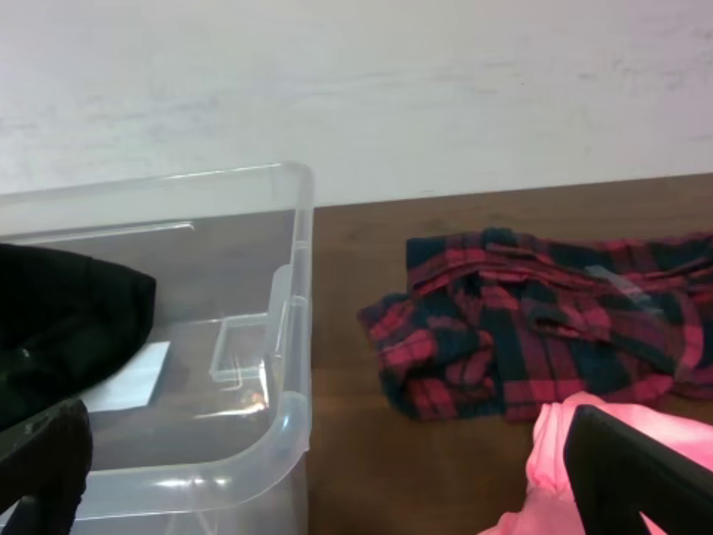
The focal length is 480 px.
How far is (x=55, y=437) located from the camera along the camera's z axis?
8.0 centimetres

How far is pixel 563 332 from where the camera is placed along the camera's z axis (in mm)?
305

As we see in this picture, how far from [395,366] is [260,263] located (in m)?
0.150

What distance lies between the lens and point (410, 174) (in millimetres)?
615

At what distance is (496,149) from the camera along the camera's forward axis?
60.4 cm

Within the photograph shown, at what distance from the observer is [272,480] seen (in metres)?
0.154

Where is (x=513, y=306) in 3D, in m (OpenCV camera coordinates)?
(0.102, 0.026, 0.321)

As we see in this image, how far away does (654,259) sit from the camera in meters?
0.386

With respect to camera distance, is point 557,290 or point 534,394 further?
point 557,290

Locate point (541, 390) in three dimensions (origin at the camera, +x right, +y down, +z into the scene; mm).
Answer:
(109, 73, 293)

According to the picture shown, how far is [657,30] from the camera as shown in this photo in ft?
1.799

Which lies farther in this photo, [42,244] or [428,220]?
[428,220]

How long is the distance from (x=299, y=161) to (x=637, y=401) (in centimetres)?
44.3

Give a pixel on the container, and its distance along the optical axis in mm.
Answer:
[287,297], 221 mm

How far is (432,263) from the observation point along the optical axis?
15.43 inches

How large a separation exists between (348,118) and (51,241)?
35.2cm

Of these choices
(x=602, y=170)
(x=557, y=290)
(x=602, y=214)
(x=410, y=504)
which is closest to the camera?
(x=410, y=504)

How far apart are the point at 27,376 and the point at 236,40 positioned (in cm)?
40.7
